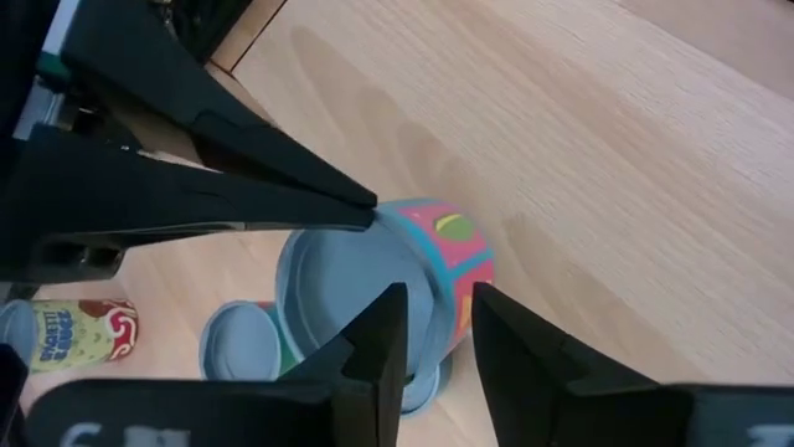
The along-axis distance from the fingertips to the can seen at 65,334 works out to 7.5 in.
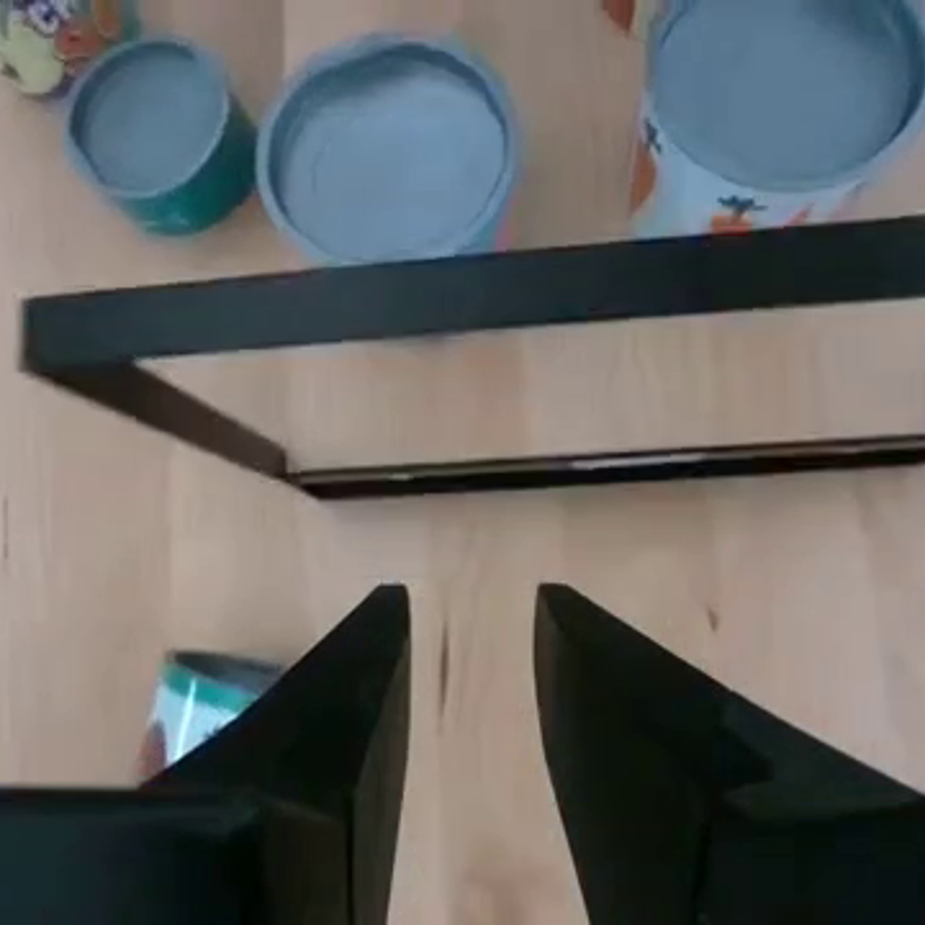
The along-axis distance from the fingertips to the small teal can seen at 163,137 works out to 9.0 in.
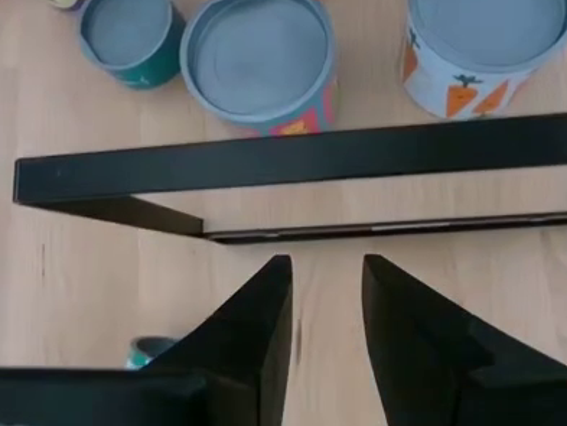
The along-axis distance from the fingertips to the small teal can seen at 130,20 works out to 8.5 in.
